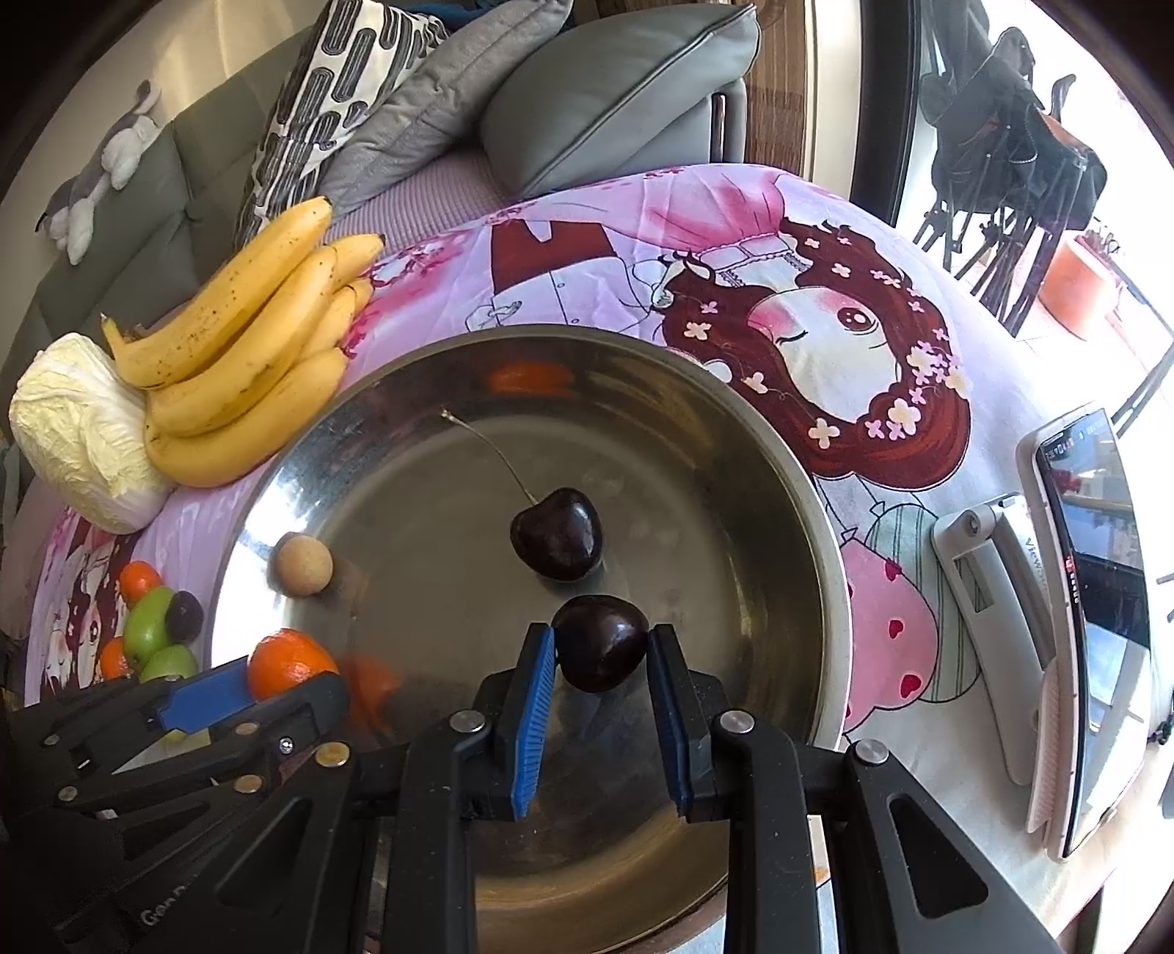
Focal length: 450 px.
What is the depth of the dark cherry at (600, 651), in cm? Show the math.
True span ≈ 2.8 cm
Edges: (600, 594), (600, 692)
Span in the image = 692 − 594 = 98 px
Depth = focal length × true span / span in the image = 450 × 2.8 / 98 = 12.9 cm
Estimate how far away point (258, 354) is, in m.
0.192
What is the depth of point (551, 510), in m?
0.143
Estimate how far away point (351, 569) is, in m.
0.174
